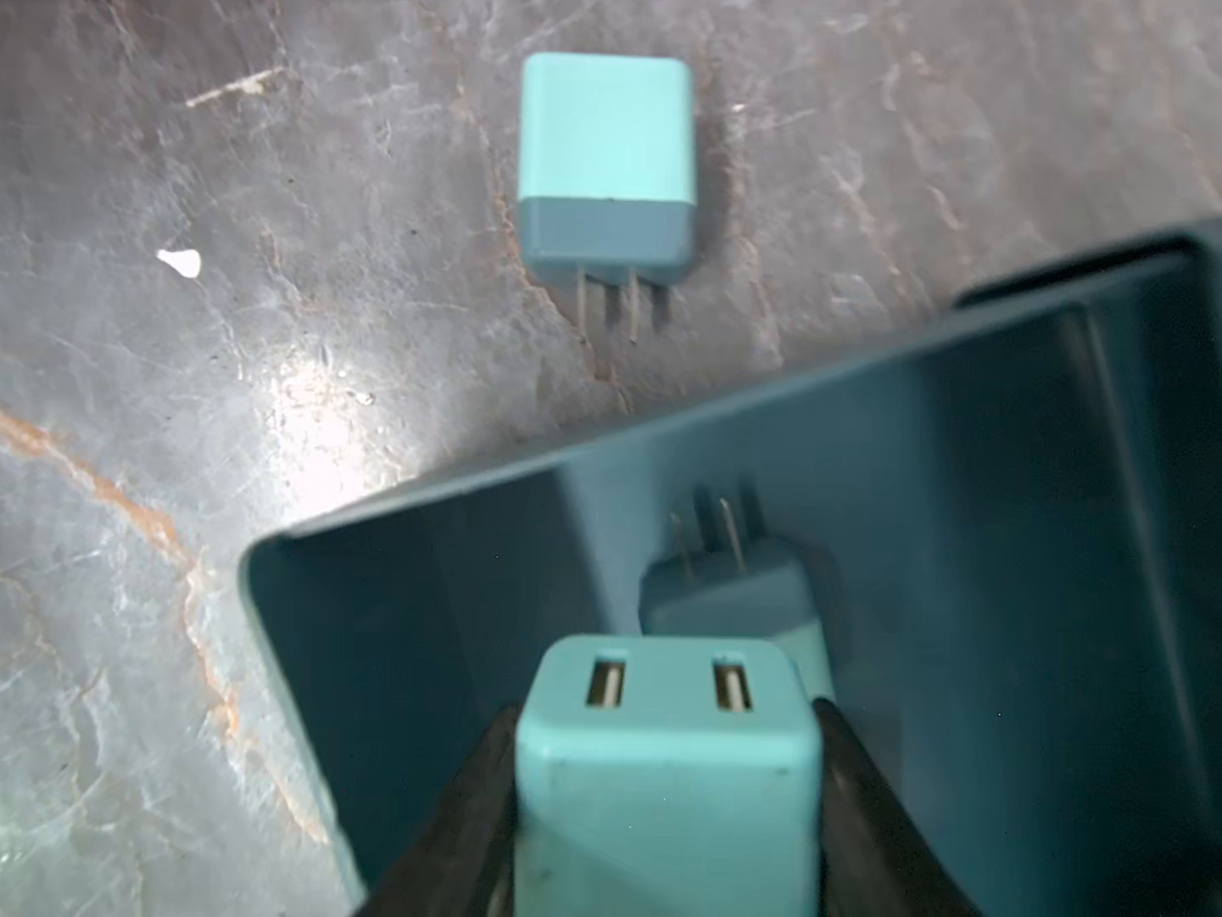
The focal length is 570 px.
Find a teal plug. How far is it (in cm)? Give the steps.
Pixel: (665, 735)
Edges: (517, 775), (820, 779)
Apparent span = sqrt((820 - 517)**2 + (779 - 775)**2) = 303 px
Actual span ~ 3.9 cm
Depth = focal length * actual span / apparent span = 570 * 3.9 / 303 = 7.3 cm
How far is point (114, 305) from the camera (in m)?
0.147
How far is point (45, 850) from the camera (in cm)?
14.9
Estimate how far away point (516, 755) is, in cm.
7.7
